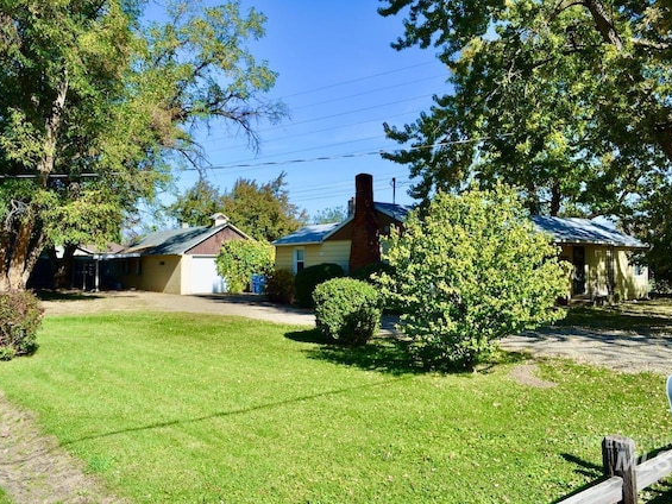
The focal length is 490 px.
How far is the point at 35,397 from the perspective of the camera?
730 cm

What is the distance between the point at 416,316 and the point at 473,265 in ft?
4.48

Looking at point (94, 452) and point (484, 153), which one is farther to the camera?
point (484, 153)

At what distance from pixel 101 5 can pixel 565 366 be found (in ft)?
68.4

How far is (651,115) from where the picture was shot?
39.3 feet

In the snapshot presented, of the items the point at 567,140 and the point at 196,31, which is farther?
the point at 196,31

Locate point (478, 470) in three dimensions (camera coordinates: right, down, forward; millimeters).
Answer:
(1355, 2071, 4654)

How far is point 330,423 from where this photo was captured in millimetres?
5949

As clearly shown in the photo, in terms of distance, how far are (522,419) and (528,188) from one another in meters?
17.8

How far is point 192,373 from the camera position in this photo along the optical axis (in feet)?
28.0

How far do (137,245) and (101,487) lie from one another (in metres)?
34.5

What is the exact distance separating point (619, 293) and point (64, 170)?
83.7ft

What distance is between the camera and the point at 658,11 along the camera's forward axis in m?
11.7

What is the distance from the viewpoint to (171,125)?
24.1 m

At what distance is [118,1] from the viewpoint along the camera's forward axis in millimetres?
19507

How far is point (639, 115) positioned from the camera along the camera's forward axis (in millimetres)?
12454

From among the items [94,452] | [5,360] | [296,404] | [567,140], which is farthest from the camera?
[567,140]

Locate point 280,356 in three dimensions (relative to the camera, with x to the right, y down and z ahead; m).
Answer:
(-1.14, 2.12, 9.98)

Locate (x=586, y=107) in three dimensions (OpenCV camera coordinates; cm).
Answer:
(829, -477, 1621)

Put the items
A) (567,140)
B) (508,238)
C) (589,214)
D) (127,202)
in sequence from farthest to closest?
1. (589,214)
2. (127,202)
3. (567,140)
4. (508,238)

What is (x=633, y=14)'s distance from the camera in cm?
1332

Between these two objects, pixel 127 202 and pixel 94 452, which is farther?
pixel 127 202

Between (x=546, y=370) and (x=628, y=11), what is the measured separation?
10.7 metres
